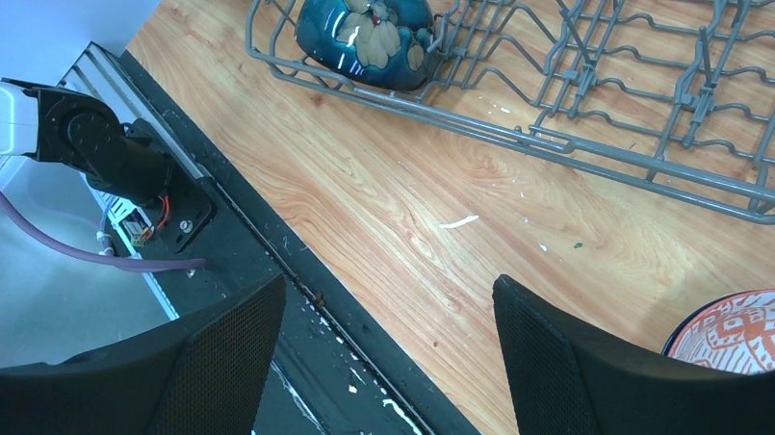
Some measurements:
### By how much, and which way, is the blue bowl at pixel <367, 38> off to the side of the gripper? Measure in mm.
left by 22 mm

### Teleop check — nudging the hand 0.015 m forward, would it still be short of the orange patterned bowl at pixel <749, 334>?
yes

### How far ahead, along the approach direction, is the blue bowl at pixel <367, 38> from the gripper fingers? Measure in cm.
22.2 cm

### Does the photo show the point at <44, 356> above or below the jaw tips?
below

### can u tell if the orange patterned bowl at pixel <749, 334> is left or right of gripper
right

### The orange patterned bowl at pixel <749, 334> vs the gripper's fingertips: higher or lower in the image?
lower

